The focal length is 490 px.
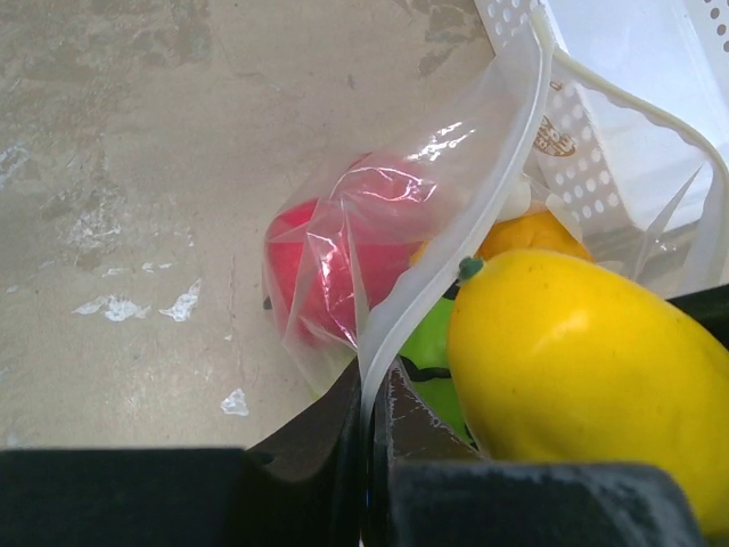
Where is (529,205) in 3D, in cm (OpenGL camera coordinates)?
(7.9, 3.2, -22.8)

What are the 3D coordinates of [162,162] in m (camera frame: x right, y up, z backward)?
(-0.130, 0.072, -0.327)

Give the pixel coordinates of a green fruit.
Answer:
[432, 366]

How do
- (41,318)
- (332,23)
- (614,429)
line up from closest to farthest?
1. (614,429)
2. (41,318)
3. (332,23)

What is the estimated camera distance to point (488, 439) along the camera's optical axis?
107 millimetres

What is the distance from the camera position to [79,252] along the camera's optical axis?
0.313 m

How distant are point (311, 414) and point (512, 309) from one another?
4.7 cm

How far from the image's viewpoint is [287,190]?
0.336 meters

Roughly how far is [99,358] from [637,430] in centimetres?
30.3

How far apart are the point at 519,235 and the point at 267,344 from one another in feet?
0.583

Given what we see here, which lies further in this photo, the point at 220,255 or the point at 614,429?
the point at 220,255

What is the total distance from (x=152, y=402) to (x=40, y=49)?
23.4cm

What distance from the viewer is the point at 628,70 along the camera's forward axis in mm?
383

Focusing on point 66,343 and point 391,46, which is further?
point 391,46

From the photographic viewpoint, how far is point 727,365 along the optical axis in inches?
4.00

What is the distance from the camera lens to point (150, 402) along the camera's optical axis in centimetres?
30.7

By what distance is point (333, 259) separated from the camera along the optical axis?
0.638 feet

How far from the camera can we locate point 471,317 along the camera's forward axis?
10.9cm

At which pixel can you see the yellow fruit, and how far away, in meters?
(608, 389), 0.094 meters
